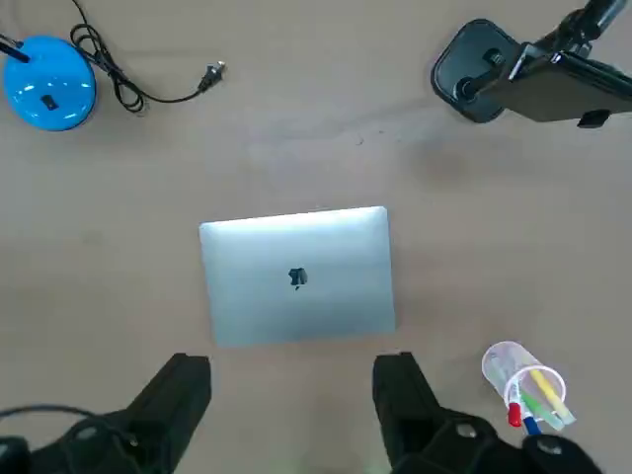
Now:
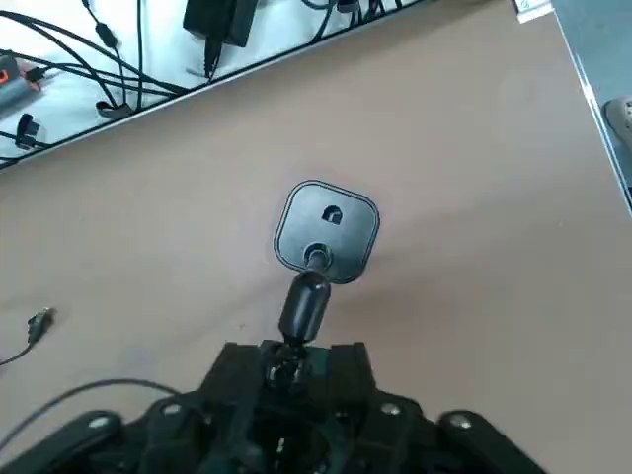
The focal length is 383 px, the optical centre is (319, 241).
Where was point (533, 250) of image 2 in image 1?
out of view
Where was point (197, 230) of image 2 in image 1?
[369, 36]
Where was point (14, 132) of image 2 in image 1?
out of view
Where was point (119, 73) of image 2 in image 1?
out of view
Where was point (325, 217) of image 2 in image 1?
[485, 57]
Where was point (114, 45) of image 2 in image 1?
out of view
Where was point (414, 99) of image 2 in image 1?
out of view
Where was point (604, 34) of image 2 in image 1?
out of view
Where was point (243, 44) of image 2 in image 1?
out of view
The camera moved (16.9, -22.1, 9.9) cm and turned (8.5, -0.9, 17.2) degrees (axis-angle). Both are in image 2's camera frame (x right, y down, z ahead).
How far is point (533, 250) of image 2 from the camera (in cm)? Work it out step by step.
Match in image 1: out of view, so can't triangulate
Estimated depth ~ 51.7 cm
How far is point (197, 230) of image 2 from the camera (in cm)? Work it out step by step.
Match in image 1: (369, 36)
Lens distortion: small
Without the rotation = (369, 36) rotated by (-8.5, 0.9, -17.2) degrees = (321, 97)
Parallax in y = 97 - 230 = -133 px
Pixels from centre = 97 - 241 = -144 px
Depth = (focal length * move down - pixels from centre * move ahead) / parallax = (383 * (-22.1) - (-144) * 9.9) / (-133) = (-8464.3 - (-1425.6)) / (-133) = -7038.7 / (-133) = 52.9 cm
